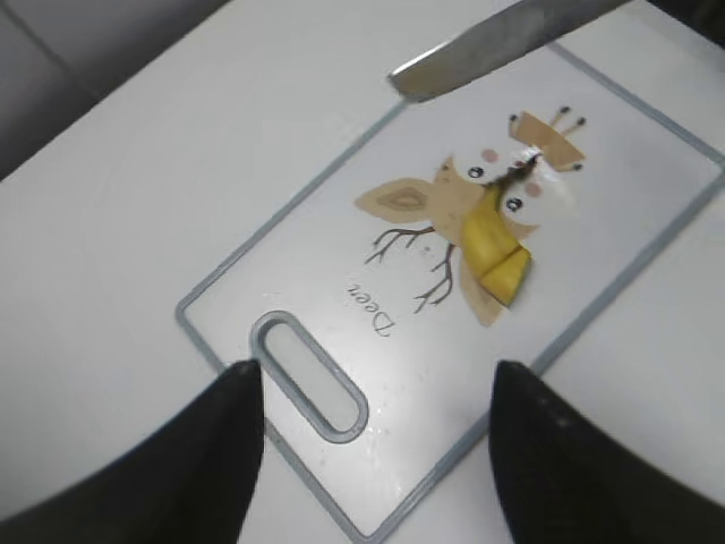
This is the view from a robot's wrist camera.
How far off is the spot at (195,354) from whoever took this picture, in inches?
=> Its depth is about 16.4 inches.
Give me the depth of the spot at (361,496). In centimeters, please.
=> Estimated at 36.6 centimeters.
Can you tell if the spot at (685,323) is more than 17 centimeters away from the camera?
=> Yes.
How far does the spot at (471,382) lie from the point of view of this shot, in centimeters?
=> Estimated at 37.6 centimeters.
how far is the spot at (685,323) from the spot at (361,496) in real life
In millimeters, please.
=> It comes to 242 millimeters.
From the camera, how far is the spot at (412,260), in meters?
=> The depth is 0.406 meters.
